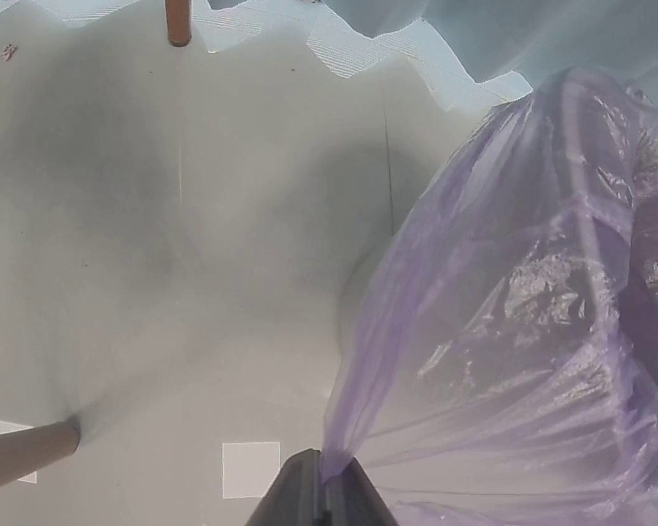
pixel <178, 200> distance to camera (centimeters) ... 28.7
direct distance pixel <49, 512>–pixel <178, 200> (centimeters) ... 31.2
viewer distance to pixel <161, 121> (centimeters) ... 30.0
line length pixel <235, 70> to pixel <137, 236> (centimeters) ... 22.8
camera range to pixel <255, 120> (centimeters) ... 33.6
